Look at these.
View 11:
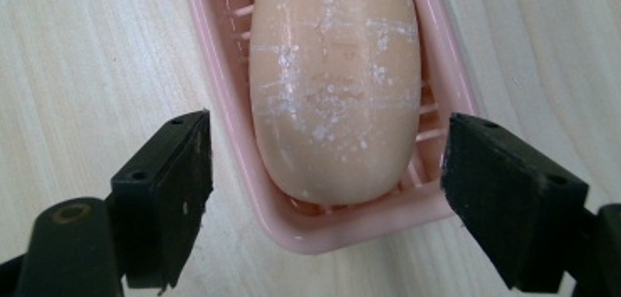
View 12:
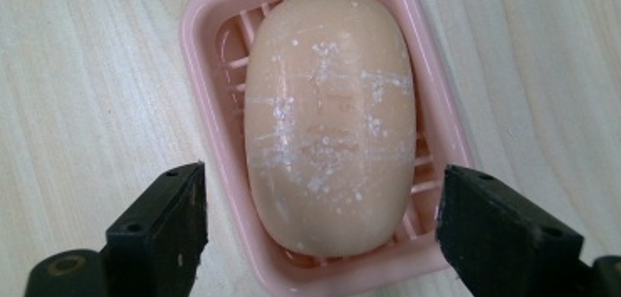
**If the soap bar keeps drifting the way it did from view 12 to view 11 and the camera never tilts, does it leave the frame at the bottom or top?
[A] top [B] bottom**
[A]

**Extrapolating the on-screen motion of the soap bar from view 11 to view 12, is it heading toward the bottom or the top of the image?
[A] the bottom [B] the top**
[A]

